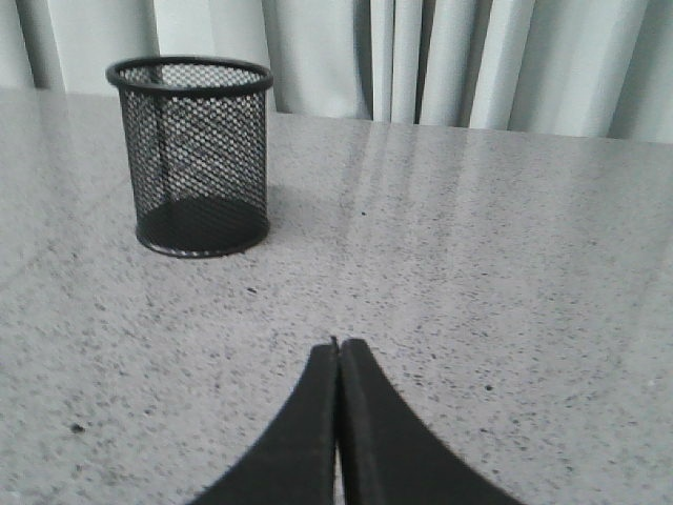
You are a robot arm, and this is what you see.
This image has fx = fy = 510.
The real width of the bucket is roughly 7 centimeters.
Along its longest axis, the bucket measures 13 centimeters.
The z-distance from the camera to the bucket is 27 centimeters.
